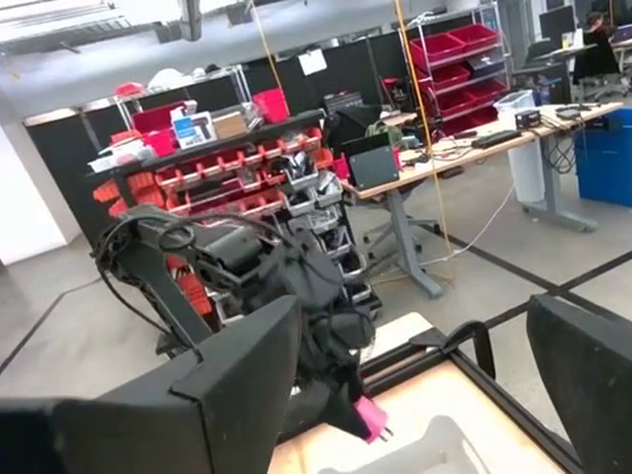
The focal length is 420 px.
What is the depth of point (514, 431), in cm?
59.5
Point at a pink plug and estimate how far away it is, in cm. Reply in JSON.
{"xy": [374, 415], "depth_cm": 50.3}
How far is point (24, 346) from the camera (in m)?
3.29
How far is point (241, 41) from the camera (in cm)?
487.8
